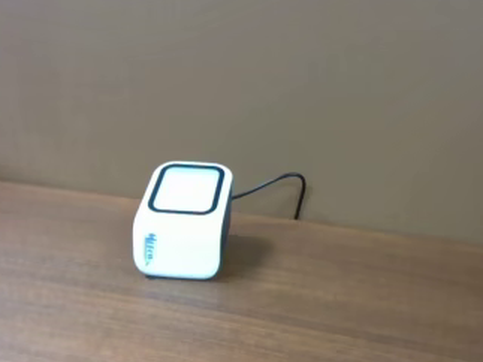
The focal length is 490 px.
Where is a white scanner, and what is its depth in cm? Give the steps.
Location: (180, 226)
Opposite edges: (137, 216), (228, 223)
Apparent size = sqrt((228 - 137)^2 + (223 - 216)^2) = 91 px
Actual size: about 9.2 cm
Distance from the camera = focal length * actual size / apparent size = 490 * 9.2 / 91 = 49.5 cm
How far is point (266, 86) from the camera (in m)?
0.588
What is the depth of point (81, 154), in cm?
68.9
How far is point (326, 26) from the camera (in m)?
0.543
